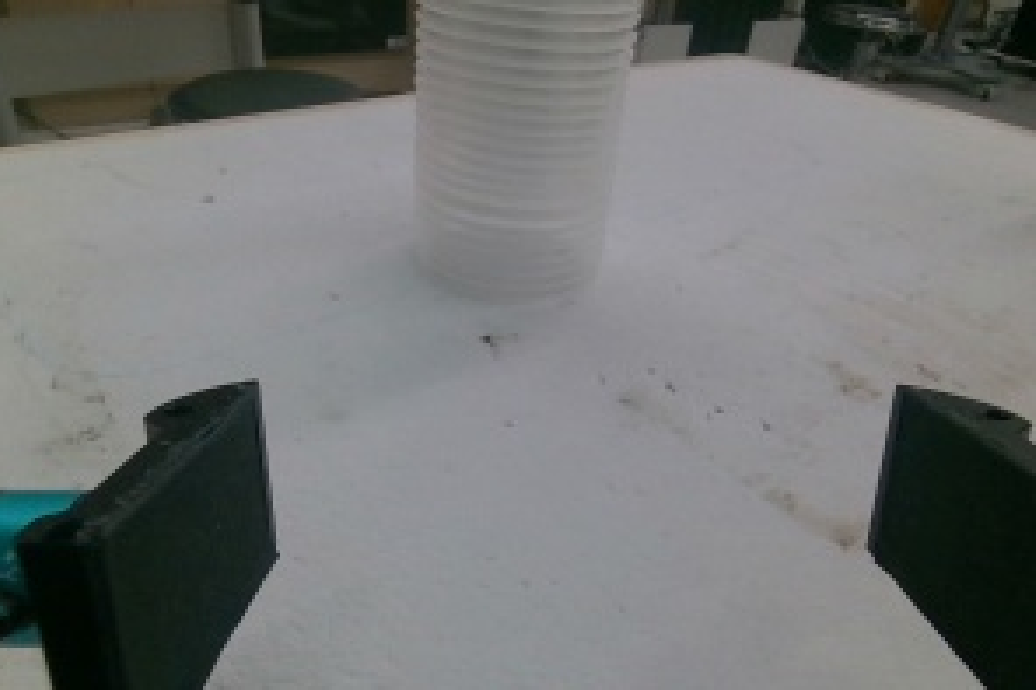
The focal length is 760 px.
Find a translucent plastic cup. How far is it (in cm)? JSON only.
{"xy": [523, 57], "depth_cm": 21.8}
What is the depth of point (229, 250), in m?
0.281
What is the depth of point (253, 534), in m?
0.096
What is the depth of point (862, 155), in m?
0.453
